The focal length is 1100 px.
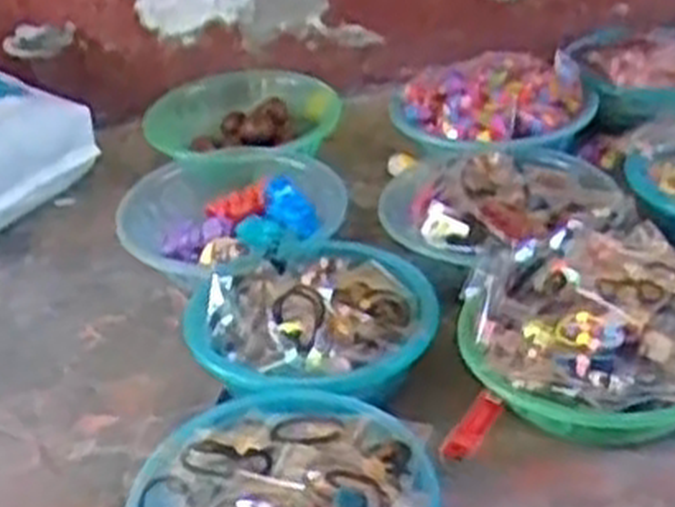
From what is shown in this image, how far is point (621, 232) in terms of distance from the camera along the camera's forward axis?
3.365 ft

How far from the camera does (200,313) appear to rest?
3.321 feet

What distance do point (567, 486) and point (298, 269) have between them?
0.319 metres

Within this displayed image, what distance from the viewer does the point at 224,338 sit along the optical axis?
3.249 feet

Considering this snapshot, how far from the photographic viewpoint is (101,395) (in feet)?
3.439

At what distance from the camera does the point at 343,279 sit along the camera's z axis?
3.453 ft

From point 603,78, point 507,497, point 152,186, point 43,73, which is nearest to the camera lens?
point 507,497

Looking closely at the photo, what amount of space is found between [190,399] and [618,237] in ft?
1.397

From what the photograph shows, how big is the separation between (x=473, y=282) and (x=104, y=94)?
76.6 centimetres

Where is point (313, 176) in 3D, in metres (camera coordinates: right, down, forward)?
(-0.028, -0.090, 1.303)

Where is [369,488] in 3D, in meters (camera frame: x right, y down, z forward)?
(0.023, 0.168, 0.781)

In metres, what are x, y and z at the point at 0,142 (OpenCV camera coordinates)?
(-0.404, -0.133, 1.312)

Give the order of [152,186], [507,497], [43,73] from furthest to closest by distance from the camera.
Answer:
1. [43,73]
2. [152,186]
3. [507,497]

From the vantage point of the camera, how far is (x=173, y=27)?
155.0 centimetres

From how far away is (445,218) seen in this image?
113.7 centimetres

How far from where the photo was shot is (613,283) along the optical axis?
964 mm

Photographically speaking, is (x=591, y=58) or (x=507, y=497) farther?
(x=591, y=58)

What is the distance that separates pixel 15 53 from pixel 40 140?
9.33 inches

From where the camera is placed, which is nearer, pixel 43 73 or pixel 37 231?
pixel 37 231

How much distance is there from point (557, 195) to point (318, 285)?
1.023 ft

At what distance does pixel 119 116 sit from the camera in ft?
5.194

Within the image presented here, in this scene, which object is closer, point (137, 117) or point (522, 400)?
point (522, 400)

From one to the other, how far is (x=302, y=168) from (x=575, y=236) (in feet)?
1.253
